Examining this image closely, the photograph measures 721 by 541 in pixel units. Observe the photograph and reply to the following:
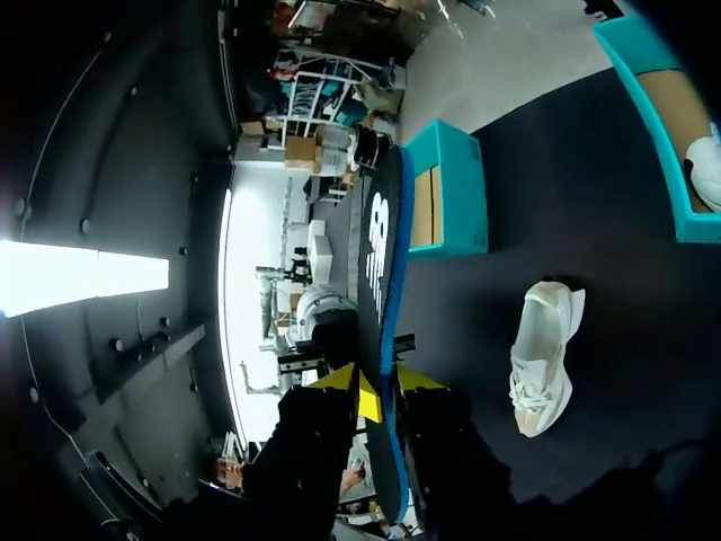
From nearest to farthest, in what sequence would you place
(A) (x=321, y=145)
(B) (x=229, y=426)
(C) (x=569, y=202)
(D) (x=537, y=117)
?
(C) (x=569, y=202) → (D) (x=537, y=117) → (A) (x=321, y=145) → (B) (x=229, y=426)

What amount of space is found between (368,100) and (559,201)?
2.984 m

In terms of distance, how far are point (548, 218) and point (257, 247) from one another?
15.760ft

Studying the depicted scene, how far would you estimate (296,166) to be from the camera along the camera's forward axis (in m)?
2.543

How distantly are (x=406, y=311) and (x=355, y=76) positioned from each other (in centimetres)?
329.2

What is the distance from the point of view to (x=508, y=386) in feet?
1.345

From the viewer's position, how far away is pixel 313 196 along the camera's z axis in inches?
151.01

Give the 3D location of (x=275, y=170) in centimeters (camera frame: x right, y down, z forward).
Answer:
(-214.1, -226.5, 433.7)

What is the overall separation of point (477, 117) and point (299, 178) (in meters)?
4.011

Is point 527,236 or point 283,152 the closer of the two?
point 527,236

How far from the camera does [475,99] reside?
133.7 cm

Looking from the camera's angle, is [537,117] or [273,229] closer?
[537,117]

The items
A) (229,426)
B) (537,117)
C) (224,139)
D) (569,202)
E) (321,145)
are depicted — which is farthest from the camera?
(229,426)

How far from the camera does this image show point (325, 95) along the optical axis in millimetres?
2654

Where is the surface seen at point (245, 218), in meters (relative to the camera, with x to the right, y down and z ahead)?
(-2.672, -1.210, 4.185)

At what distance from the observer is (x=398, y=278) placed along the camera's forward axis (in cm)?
9.2

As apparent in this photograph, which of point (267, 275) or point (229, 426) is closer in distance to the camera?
point (267, 275)

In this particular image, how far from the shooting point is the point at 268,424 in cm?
435.2

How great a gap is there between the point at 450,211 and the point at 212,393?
19.101 feet

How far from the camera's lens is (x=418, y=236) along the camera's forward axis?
765 mm

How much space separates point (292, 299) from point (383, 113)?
142.93 inches

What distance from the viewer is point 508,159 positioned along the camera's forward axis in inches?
16.41

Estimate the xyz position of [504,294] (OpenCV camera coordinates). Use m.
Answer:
(0.270, 0.036, 0.450)
